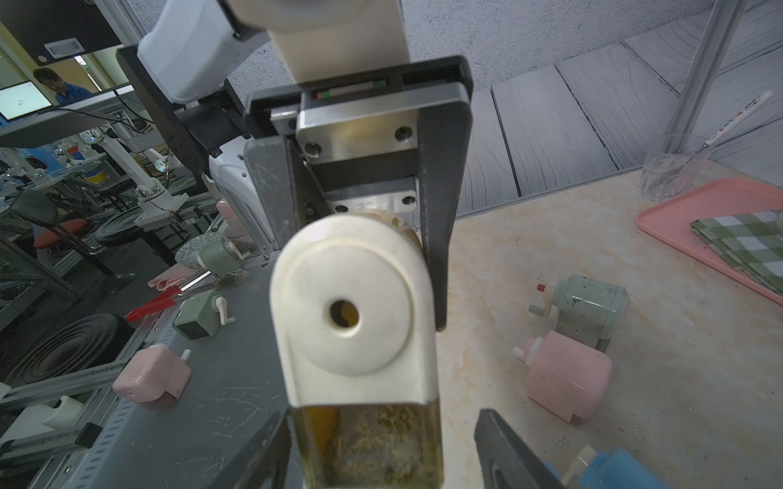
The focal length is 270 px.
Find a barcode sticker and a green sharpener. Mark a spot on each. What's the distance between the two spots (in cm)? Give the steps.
Barcode sticker: at (63, 48), depth ≈ 47.9 cm
Green sharpener: at (202, 316), depth ≈ 52.0 cm
Offset in the image plane ≈ 49.5 cm
Depth offset = 52.0 - 47.9 = 4.1 cm
Distance = sqrt(offset in the image plane^2 + depth offset^2) = sqrt(49.5^2 + 4.1^2) = 49.7 cm
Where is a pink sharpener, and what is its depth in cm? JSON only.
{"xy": [153, 377], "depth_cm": 42.4}
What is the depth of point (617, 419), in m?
0.300
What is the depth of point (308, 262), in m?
0.074
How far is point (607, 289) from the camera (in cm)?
31.6
